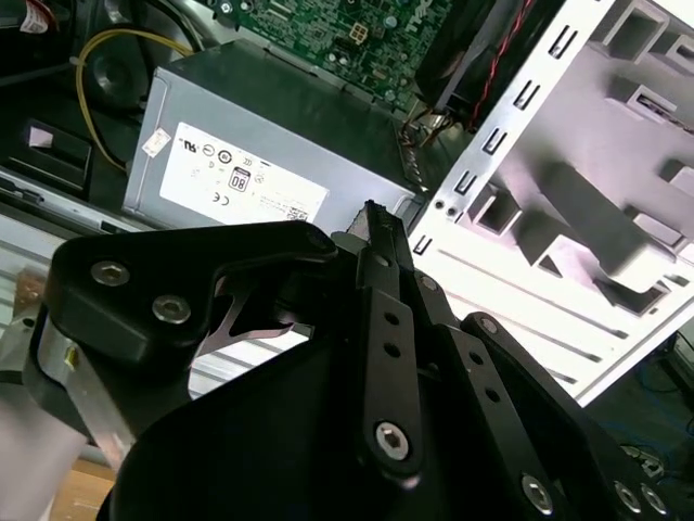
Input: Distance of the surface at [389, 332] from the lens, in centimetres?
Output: 9
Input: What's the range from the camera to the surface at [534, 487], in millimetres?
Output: 65
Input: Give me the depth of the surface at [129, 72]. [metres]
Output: 0.33
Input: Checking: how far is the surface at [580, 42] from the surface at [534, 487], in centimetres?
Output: 17
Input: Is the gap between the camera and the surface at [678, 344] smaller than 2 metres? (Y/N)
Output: Y.
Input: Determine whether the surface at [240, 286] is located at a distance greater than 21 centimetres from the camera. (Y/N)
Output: N.
